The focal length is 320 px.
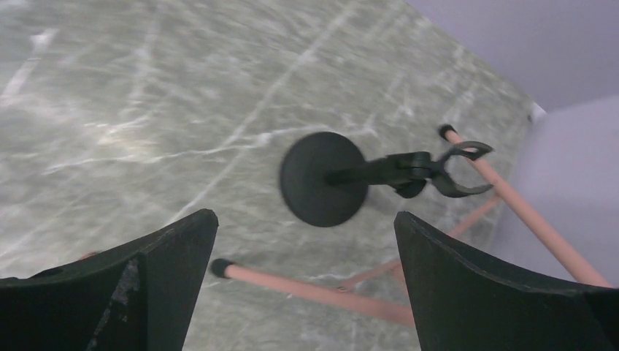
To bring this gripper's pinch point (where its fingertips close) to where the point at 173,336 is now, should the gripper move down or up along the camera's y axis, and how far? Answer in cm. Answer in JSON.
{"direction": "down", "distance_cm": 3.4}

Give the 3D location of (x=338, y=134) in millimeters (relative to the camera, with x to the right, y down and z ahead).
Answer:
(28, -49, 388)

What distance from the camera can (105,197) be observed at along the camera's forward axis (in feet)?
1.035

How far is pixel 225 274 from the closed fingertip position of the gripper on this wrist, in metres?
0.216

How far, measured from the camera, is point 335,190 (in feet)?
1.242

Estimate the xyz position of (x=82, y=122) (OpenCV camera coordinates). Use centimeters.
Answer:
(-23.2, -5.1, 31.2)

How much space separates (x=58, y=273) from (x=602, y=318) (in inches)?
3.98

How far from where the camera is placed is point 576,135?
0.474 metres

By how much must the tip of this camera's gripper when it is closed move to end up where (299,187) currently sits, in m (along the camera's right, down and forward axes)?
(-0.012, -0.003, 0.218)

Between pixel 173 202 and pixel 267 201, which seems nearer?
pixel 173 202

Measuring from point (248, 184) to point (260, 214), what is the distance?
0.037 m

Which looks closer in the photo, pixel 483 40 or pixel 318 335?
pixel 318 335

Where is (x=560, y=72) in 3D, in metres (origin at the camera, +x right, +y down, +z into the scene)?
(0.354, -0.147, 0.451)

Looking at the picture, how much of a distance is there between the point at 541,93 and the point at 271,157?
44.8 centimetres

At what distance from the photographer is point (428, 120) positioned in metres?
0.448

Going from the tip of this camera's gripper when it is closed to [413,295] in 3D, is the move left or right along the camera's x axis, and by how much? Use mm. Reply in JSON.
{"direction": "right", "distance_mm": 42}

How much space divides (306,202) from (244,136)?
105mm

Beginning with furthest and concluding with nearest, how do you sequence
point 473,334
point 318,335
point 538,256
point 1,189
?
point 538,256, point 318,335, point 1,189, point 473,334

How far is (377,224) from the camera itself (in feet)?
1.361

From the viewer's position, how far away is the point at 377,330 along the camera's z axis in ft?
1.338

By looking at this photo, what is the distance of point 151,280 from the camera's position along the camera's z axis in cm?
8.9

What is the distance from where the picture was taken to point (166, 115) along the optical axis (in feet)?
1.107

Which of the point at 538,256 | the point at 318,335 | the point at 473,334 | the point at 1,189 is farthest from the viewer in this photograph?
the point at 538,256

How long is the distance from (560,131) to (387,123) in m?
0.302

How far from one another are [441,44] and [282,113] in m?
0.267

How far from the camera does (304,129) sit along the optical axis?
0.388 metres

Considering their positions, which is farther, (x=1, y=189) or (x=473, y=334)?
(x=1, y=189)
